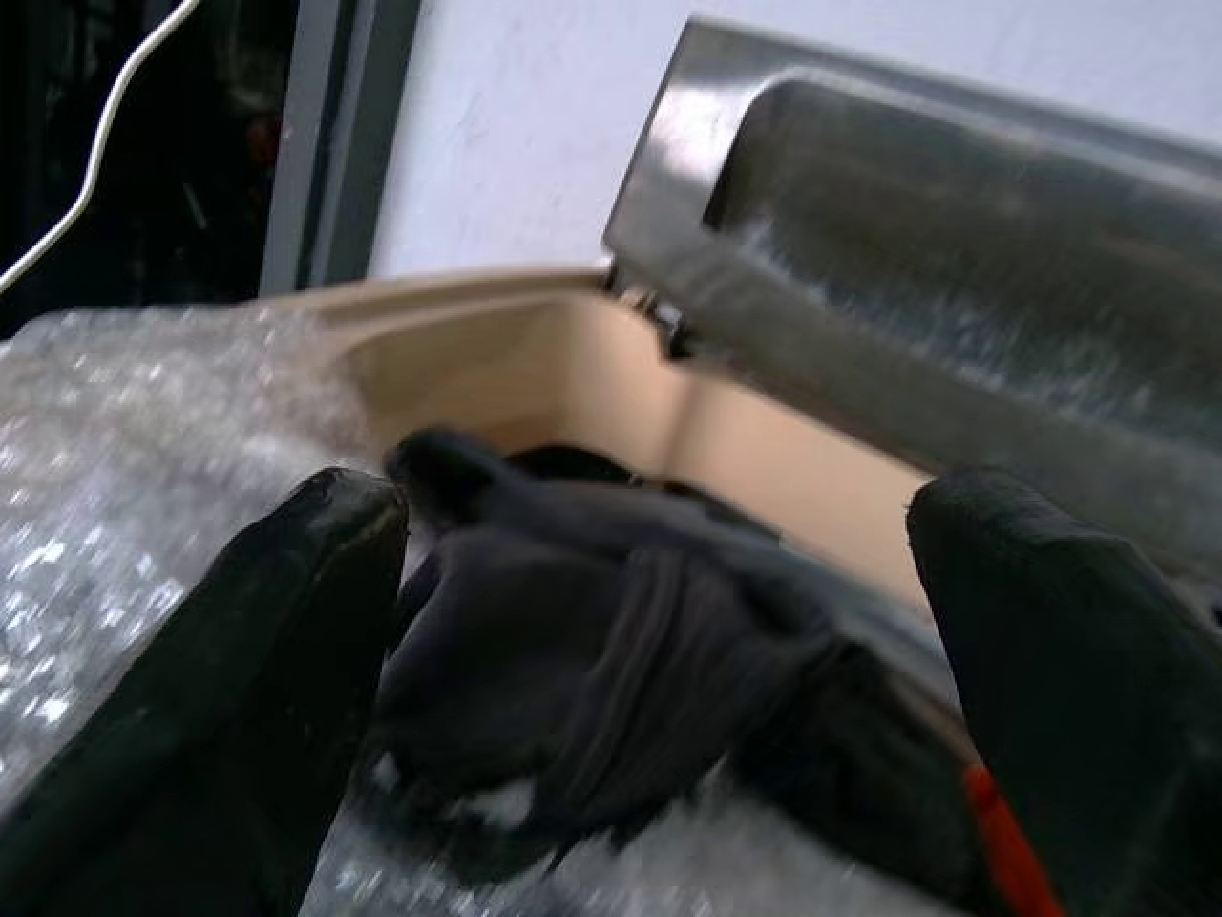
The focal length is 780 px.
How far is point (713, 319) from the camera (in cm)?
44.5
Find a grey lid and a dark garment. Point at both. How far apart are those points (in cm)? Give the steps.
Grey lid: pixel (969, 276), depth: about 39.0 cm
Dark garment: pixel (1058, 587), depth: about 7.0 cm
Offset in the image plane: about 17.1 cm
Depth offset = 39.0 - 7.0 = 32.0 cm
Straight-line distance = sqrt(offset in the image plane^2 + depth offset^2) = sqrt(17.1^2 + 32.0^2) = 36.3 cm
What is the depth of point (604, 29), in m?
0.619
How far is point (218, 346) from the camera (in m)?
0.245
